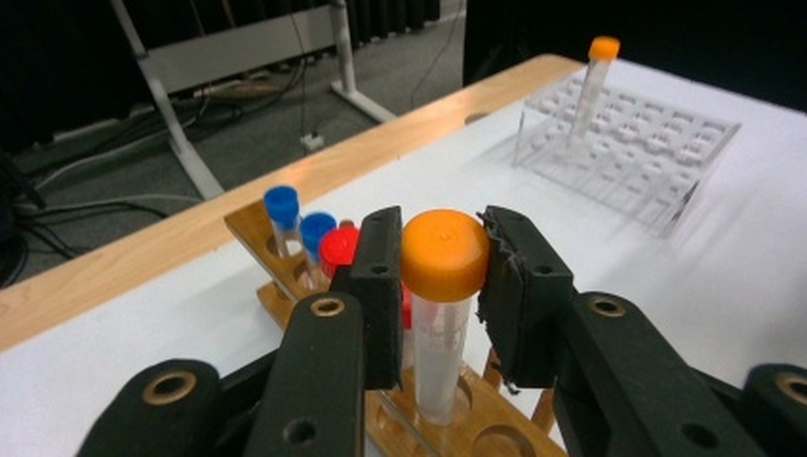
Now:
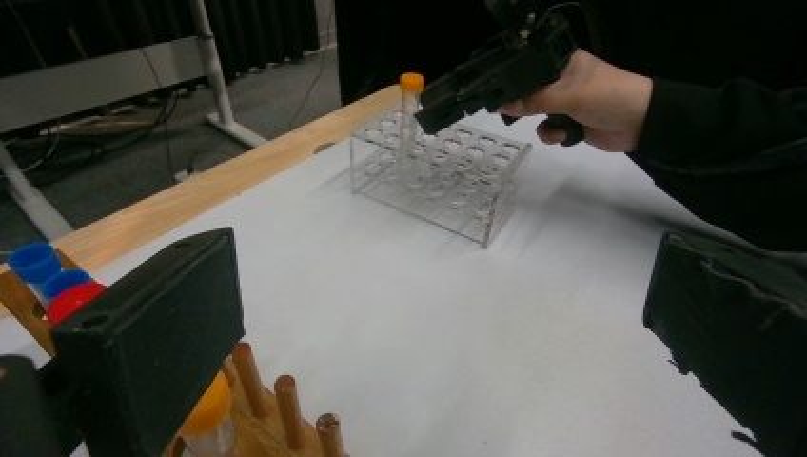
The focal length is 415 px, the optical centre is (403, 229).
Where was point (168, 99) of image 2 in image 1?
[298, 67]
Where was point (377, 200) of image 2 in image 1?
[540, 175]
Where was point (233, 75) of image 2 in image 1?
[356, 44]
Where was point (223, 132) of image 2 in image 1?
[345, 100]
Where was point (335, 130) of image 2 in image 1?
[485, 100]
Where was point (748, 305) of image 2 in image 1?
on the gripper
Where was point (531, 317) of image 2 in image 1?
[729, 320]
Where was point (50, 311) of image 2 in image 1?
[323, 252]
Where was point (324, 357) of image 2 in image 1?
hidden
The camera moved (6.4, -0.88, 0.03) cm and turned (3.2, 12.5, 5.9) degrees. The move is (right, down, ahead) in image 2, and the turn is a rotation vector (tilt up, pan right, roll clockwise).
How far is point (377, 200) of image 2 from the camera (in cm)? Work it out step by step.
Match in image 1: (540, 175)
Lens distortion: small
Corrected for the turn = (540, 175) rotated by (-3.2, -12.5, -5.9) degrees = (440, 192)
Shift in x = 440 - 377 = 63 px
Pixels from centre = 440 - 403 = 37 px
Depth = (focal length · move right - pixels from centre · move ahead) / shift = (415 · 6.4 - 37 · 0.03) / 63 = (2656 - 1.11) / 63 = 2654.89 / 63 = 42.1 cm
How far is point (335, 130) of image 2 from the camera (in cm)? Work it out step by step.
Match in image 1: (485, 100)
Lens distortion: small
Corrected for the turn = (485, 100) rotated by (-3.2, -12.5, -5.9) degrees = (381, 124)
Shift in x = 381 - 335 = 46 px
Pixels from centre = 381 - 403 = -22 px
Depth = (focal length · move right - pixels from centre · move ahead) / shift = (415 · 6.4 - (-22) · 0.03) / 46 = (2656 - (-0.66)) / 46 = 2656.66 / 46 = 57.8 cm
